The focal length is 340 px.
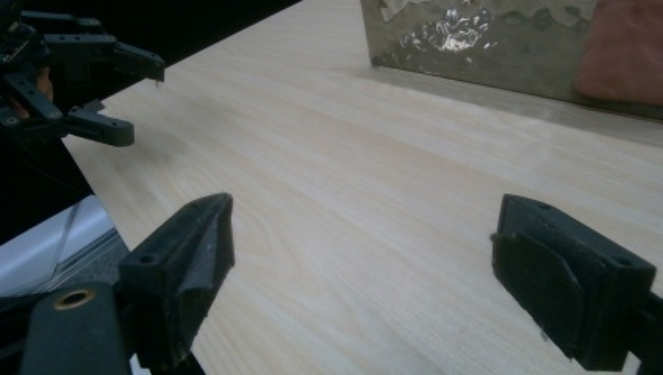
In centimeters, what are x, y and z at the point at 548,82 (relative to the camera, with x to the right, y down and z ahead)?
(15.6, -7.6, 24.3)

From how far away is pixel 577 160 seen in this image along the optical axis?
0.678 ft

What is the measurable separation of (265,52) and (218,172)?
25.1 cm

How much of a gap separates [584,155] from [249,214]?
21.8 centimetres

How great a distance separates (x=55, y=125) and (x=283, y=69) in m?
0.240

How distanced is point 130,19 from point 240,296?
91.9 cm

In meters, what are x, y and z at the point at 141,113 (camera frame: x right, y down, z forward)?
(-0.228, -0.089, 0.407)

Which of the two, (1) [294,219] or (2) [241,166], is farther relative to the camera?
(2) [241,166]

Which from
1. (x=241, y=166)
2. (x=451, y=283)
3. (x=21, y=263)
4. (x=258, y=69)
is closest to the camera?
(x=451, y=283)

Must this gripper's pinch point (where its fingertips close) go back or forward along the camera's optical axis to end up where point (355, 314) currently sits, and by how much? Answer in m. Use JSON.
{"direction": "forward", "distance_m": 0.055}

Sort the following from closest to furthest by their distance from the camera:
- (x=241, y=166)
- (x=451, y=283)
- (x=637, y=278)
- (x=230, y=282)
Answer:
(x=637, y=278) → (x=451, y=283) → (x=230, y=282) → (x=241, y=166)

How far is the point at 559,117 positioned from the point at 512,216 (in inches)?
7.61

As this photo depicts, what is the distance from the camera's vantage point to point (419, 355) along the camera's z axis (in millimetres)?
147

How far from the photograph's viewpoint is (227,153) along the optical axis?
0.982ft

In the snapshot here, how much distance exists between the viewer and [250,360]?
0.531ft

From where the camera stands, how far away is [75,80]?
297 mm

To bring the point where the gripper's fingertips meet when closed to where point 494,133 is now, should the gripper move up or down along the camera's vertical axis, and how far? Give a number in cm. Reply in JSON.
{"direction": "up", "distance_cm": 4.5}

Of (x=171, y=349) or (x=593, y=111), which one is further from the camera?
(x=593, y=111)

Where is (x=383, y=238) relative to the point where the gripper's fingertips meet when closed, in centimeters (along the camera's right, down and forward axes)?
(2.2, 2.3, 8.4)

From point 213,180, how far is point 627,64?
11.49 inches

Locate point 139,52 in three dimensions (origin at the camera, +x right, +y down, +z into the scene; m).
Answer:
(-0.166, -0.118, 0.294)

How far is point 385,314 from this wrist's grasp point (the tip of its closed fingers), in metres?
0.077

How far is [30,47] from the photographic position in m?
0.252

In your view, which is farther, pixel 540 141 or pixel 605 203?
pixel 540 141

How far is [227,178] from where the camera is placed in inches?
10.72

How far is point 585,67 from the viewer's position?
221 mm

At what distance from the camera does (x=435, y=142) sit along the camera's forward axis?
0.248m
